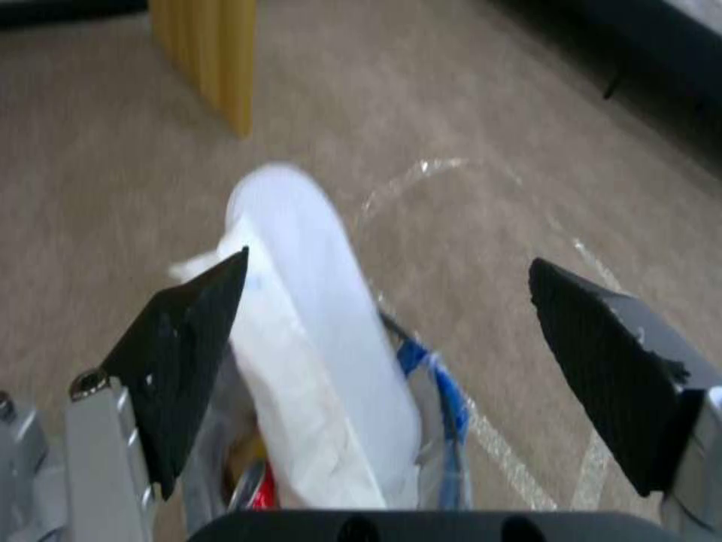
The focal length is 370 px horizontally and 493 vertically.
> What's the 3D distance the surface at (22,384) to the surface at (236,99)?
576 mm
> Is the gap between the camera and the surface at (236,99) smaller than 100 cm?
yep
